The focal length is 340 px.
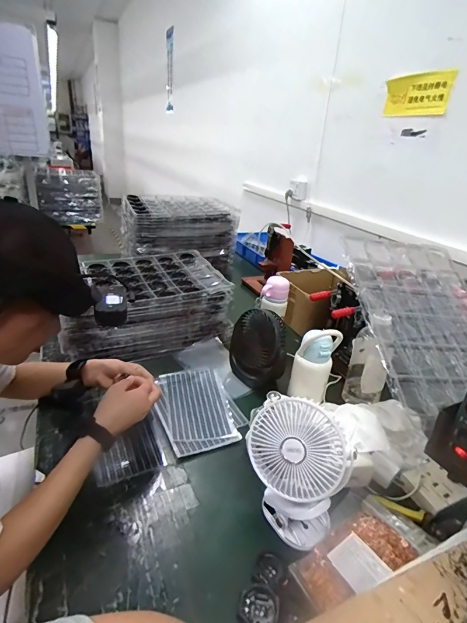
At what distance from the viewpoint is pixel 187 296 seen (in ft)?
2.963

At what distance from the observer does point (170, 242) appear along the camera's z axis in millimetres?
1385

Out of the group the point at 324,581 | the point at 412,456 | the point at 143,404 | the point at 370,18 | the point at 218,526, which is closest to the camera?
the point at 324,581

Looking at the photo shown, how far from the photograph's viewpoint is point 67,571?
0.470 m

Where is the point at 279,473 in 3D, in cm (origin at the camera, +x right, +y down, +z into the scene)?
(7.1, 24.8, 52.8)

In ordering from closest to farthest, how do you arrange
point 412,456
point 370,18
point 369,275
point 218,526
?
point 218,526
point 412,456
point 369,275
point 370,18

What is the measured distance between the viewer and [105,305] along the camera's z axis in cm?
55.1

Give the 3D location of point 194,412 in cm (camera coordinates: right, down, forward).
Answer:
(-8.5, 22.0, 75.2)

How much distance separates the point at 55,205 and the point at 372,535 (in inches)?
91.05

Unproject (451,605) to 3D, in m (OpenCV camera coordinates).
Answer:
(0.215, 0.290, 0.339)

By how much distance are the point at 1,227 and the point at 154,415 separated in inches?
17.17

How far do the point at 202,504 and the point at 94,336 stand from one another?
1.567 feet

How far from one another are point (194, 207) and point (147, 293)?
28.55 inches

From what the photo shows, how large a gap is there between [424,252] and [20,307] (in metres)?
0.869

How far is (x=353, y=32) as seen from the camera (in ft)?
4.403

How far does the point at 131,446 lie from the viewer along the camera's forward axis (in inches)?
25.36

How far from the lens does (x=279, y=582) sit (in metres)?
0.477

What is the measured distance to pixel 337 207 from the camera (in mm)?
1556

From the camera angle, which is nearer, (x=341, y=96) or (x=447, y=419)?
(x=447, y=419)

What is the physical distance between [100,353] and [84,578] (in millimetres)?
502

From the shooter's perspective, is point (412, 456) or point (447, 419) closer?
point (447, 419)

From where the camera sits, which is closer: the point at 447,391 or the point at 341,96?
the point at 447,391

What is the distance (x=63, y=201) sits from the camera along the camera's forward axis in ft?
7.122
